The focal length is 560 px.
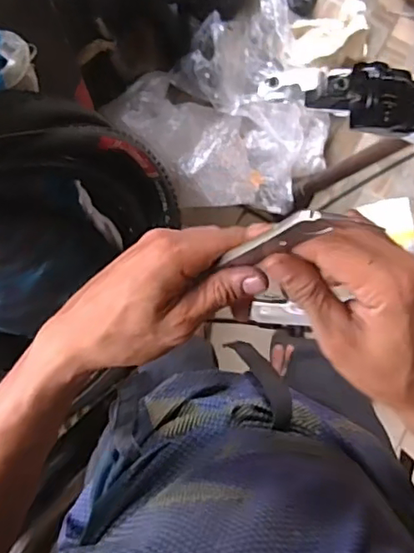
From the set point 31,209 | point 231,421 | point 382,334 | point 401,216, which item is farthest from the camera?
point 401,216

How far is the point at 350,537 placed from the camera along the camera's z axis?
12.97 inches

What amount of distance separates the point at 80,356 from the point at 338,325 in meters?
0.153

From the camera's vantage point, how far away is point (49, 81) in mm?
913

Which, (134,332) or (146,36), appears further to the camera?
(146,36)

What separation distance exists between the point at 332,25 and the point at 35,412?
1.225 metres

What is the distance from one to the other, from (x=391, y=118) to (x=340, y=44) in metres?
1.096

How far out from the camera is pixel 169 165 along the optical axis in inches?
49.37

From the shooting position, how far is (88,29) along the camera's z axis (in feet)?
3.252

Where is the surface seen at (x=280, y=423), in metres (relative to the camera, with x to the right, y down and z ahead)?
(0.065, 0.126, 0.525)

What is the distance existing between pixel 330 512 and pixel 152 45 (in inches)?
51.16

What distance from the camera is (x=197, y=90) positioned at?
1.260 metres

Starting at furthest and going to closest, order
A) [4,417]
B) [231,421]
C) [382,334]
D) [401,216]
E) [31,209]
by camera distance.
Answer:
[401,216], [31,209], [231,421], [4,417], [382,334]

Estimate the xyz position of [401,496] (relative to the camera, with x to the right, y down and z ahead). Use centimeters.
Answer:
(18.1, 19.9, 55.8)

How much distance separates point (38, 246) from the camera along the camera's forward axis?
2.825ft

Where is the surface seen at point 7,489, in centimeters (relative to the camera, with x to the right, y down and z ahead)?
(-12.8, 13.2, 39.1)

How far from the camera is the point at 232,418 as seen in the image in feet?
1.780

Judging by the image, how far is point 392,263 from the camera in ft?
1.023

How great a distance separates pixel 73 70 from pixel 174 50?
1.158 feet

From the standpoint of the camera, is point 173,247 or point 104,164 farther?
point 104,164

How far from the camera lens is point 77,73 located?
3.308 feet

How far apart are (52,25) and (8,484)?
70.6 cm

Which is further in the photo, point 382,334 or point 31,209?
point 31,209
